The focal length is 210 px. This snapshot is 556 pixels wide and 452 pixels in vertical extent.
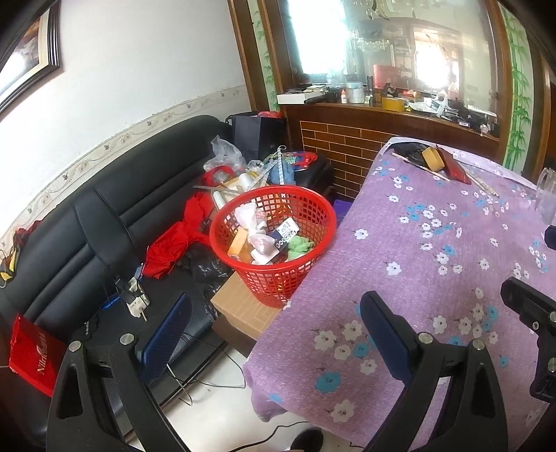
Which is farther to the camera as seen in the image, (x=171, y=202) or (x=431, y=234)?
(x=171, y=202)

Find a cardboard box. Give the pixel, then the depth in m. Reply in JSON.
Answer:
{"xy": [243, 313], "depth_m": 0.420}

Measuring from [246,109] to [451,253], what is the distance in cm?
167.4

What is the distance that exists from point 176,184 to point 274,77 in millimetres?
844

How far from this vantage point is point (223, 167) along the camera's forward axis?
1.005 m

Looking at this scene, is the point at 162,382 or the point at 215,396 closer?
the point at 162,382

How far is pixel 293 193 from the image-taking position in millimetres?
411

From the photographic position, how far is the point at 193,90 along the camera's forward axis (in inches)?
44.38

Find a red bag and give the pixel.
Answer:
[33, 351]

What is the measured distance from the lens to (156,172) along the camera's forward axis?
0.926 metres

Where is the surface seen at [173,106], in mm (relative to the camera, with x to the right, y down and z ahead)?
(-654, -795, 1069)

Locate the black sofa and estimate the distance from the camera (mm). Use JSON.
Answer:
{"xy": [104, 195], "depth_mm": 752}

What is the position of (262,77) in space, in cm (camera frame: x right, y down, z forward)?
(-9.5, -106.5, 119.0)

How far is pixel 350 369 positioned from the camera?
0.184 metres

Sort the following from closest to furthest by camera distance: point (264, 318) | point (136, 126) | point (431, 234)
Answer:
point (431, 234)
point (264, 318)
point (136, 126)

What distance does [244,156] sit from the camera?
3.763 ft

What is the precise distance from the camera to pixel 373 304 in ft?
0.304

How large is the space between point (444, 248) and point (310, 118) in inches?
40.64

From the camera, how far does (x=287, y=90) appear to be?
3.531 ft

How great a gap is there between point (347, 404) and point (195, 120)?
4.471 feet
